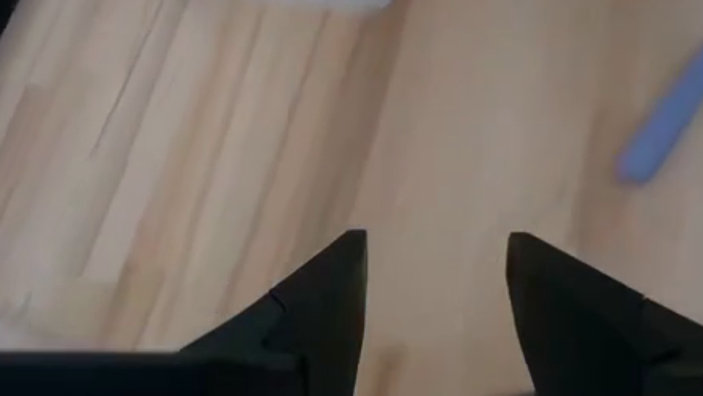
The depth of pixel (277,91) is 28.9 centimeters.
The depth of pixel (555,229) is 23.4 centimeters.
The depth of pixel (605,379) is 6.7 centimeters.
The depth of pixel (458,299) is 23.7 centimeters.
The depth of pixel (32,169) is 31.6 centimeters.
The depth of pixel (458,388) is 22.8 centimeters.
